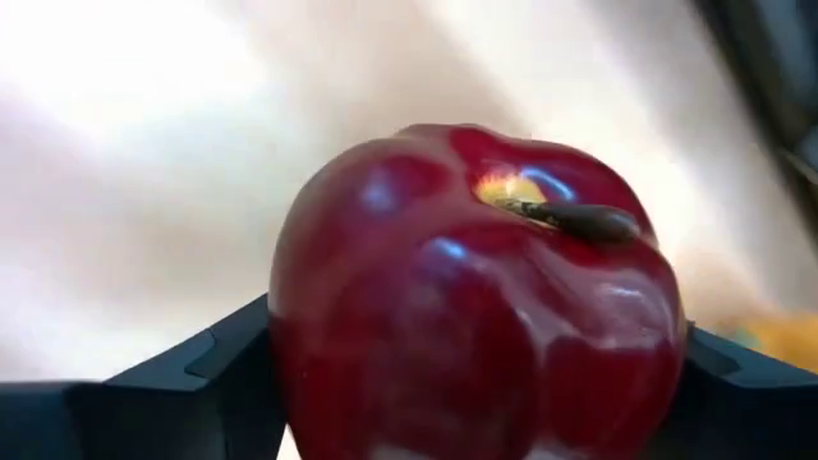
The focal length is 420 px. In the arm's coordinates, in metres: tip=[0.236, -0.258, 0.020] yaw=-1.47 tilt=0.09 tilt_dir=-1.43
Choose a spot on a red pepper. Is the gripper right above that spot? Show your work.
Red pepper: at (478, 323)
Going straight down, the gripper lands at: (434, 257)
Gap right in the picture ≈ -0.006 m, ignoring height (the point only appears right of the landing spot because of the viewpoint)
Gap up in the picture ≈ 0.025 m, ignoring height (the point only appears below the landing spot because of the viewpoint)
Picture right, in the arm's axes = (cos(yaw), sin(yaw)) = (cos(-1.47), sin(-1.47)) = (0.101, -0.995)
Picture up, in the arm's axes = (-sin(yaw), cos(yaw)) = (0.995, 0.101)
Move = gap right × picture right + gap up × picture up = -0.006 × (0.101, -0.995) + 0.025 × (0.995, 0.101) = (0.024, 0.008) m
New position = tip + move = (0.236, -0.258) + (0.024, 0.008) = (0.260, -0.250) m
Distance to move = √(0.024² + 0.008²) = 0.025 m
Lined up (within 0.02 m)? 0.025 ≥ 0.02, so no
